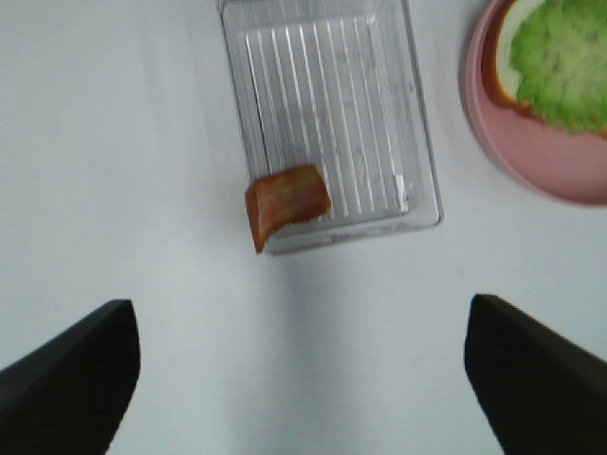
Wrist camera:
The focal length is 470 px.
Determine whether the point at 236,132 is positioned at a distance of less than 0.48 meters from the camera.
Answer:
Yes.
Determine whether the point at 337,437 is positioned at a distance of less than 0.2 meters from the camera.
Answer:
No.
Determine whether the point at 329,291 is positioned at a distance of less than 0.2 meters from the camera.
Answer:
No.
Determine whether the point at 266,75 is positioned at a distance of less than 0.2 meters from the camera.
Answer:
No.
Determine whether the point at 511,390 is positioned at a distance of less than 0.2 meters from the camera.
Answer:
Yes.
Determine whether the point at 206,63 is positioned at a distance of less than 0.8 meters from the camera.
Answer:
Yes.
